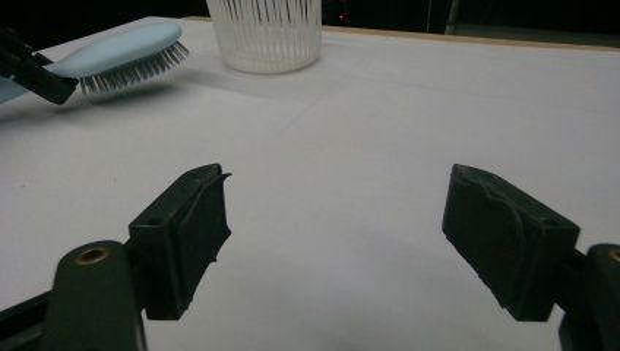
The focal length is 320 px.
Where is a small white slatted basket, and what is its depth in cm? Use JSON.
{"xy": [268, 29], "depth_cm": 32.6}
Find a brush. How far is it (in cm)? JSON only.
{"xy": [122, 60], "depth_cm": 30.7}
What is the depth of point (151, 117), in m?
0.298
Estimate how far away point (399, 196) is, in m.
0.195
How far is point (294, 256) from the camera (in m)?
0.166
